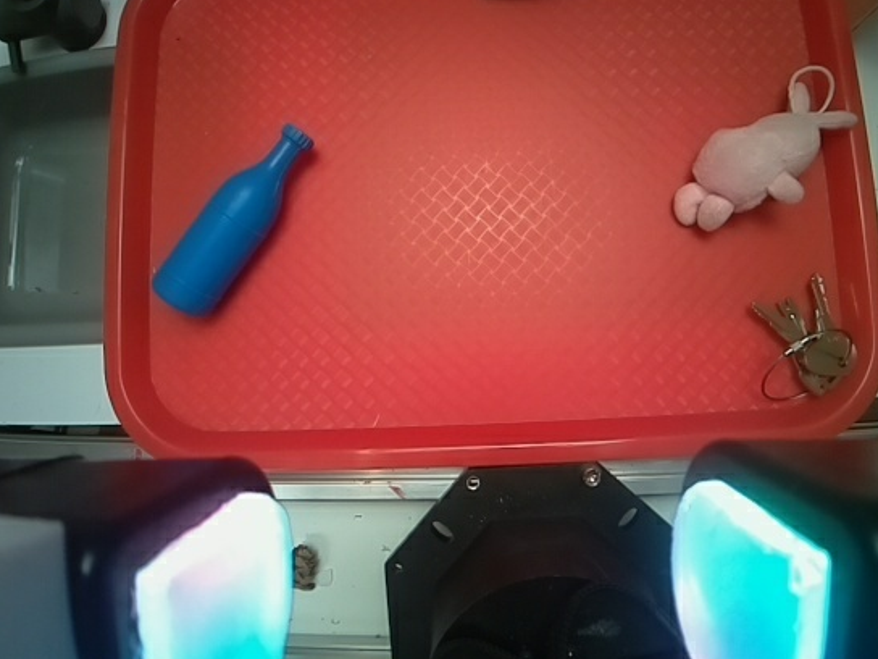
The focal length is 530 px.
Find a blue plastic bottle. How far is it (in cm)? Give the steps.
Position in the image: (225, 226)
Edge pixels: (174, 307), (301, 130)
Apparent span = √((301 − 174)² + (307 − 130)²) = 218 px
Actual span ≈ 11.4 cm
Depth = focal length × actual span / apparent span = 530 × 11.4 / 218 = 27.7 cm
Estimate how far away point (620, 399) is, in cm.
27.7
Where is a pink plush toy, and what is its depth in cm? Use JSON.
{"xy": [756, 160], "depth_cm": 25.6}
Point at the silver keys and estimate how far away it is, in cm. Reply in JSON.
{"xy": [804, 339], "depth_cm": 27.1}
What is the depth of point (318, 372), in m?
0.283
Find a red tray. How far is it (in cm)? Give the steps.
Position in the image: (491, 254)
Edge pixels: (109, 205), (869, 169)
Apparent span = √((869 − 109)² + (205 − 169)²) = 761 px
Actual span ≈ 41.4 cm
Depth = focal length × actual span / apparent span = 530 × 41.4 / 761 = 28.8 cm
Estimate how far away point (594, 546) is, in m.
0.225
